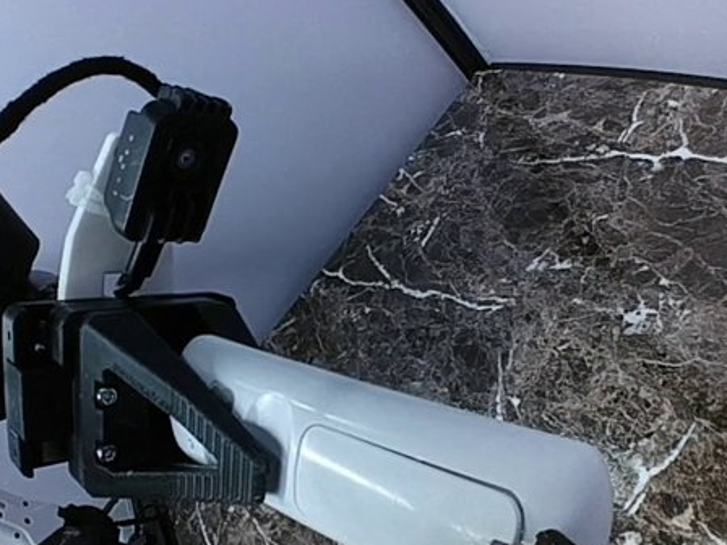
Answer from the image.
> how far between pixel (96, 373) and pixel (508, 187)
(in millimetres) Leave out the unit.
471
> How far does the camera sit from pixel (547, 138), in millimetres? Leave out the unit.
552
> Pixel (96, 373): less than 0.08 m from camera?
No
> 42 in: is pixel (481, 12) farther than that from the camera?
No
